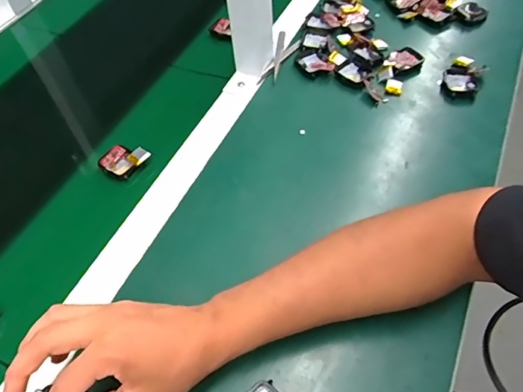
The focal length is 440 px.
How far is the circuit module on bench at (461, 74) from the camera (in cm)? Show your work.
Endpoints: (470, 58), (453, 96)
Real size ~ 5.3 cm
Size in the image = sqrt((470 - 453)**2 + (96 - 58)**2) = 42 px
Distance from the camera = focal length * real size / size in the image = 440 * 5.3 / 42 = 55.5 cm
